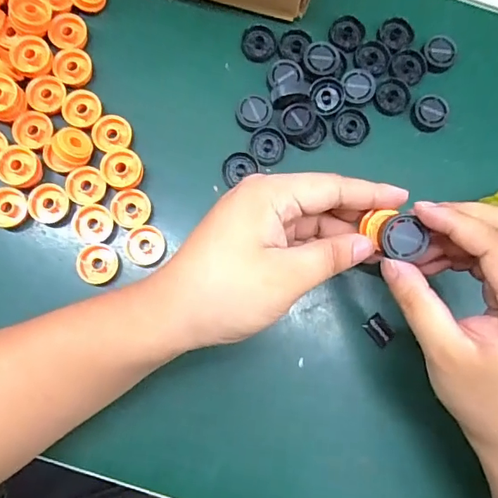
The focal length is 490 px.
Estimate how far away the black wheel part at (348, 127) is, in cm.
34.6
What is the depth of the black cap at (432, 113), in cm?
34.9
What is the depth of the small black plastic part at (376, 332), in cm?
32.8
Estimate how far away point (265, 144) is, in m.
0.334
